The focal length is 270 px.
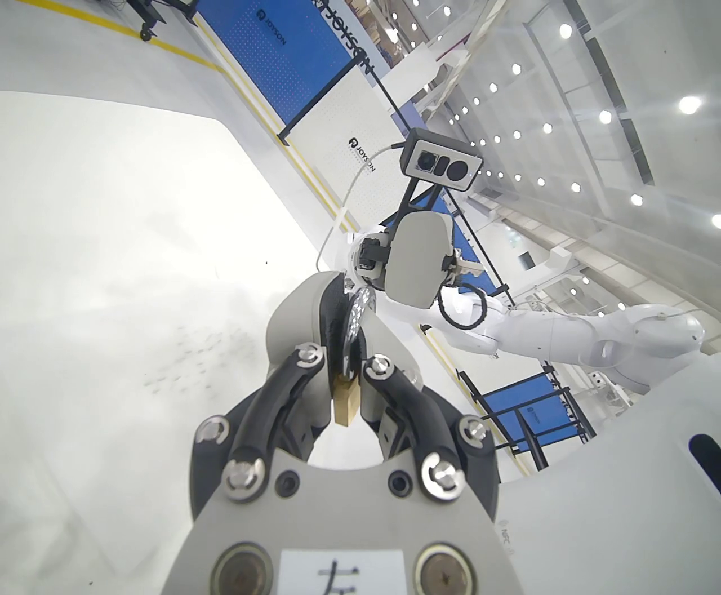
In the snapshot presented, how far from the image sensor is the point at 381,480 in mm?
63

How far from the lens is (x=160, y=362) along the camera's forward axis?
26.7cm

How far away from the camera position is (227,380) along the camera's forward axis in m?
0.321

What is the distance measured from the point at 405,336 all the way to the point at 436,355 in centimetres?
93.2

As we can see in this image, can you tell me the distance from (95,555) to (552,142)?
26.044ft

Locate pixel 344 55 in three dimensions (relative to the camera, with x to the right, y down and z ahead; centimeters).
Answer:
(-6.3, -225.6, 240.0)

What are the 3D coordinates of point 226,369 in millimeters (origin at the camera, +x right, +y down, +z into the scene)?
(-152, 87, 326)

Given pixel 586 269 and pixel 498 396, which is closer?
pixel 498 396

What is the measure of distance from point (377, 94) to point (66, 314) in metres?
3.108

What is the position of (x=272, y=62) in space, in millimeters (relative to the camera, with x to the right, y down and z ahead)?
(-755, -2268, 2481)

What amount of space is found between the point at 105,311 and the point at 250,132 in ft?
8.652

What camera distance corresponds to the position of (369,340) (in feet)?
0.349

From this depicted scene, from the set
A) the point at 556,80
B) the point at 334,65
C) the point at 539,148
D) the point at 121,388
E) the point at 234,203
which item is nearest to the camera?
the point at 121,388

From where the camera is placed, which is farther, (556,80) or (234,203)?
(556,80)

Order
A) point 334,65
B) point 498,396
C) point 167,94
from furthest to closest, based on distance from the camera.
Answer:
1. point 498,396
2. point 334,65
3. point 167,94

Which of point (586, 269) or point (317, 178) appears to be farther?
point (586, 269)

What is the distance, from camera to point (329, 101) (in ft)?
8.524

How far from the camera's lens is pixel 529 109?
558.6cm

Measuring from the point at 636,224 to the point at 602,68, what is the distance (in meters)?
3.117

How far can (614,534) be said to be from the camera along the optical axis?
9.21 inches

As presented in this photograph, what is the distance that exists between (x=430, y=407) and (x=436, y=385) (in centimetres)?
339.8

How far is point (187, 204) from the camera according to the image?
0.403 meters

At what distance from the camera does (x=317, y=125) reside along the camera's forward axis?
8.944 feet
